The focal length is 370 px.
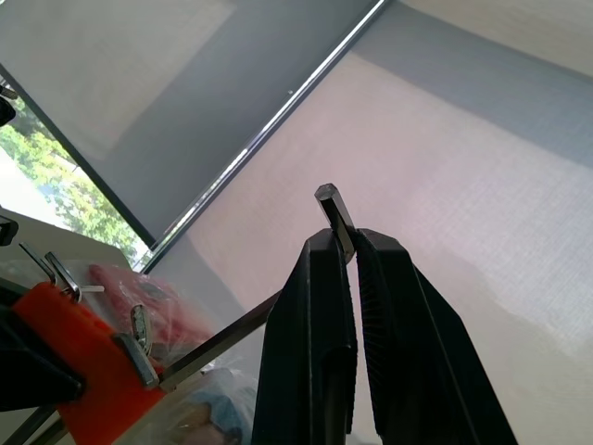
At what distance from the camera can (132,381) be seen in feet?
0.437

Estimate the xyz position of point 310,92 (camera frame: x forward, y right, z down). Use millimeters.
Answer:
(846, 42, -298)

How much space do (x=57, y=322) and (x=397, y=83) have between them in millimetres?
767

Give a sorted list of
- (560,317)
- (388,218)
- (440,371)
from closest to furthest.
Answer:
(440,371)
(560,317)
(388,218)

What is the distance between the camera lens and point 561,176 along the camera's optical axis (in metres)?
0.577

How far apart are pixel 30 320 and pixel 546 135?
71.9cm

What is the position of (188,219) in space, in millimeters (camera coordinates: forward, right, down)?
(903, -256, -5)

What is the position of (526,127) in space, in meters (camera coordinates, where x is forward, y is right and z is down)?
(0.620, 0.398, -0.160)

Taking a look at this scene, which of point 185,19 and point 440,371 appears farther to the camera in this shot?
point 185,19

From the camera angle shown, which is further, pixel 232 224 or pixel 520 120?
pixel 232 224

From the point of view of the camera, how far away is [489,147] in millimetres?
641

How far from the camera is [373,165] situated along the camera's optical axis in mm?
743

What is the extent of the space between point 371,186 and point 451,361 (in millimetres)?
692

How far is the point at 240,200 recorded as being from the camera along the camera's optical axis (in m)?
0.860

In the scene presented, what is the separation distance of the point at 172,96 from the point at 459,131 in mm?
658

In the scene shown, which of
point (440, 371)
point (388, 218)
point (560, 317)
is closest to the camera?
point (440, 371)

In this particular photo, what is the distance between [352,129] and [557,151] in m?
0.368

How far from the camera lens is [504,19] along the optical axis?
0.670 m

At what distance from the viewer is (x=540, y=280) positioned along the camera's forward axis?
1.816 feet

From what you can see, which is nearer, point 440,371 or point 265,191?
point 440,371

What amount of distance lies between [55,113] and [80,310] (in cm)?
103.3

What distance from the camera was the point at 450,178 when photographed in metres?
0.662

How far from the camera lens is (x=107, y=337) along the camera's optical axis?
0.454 ft
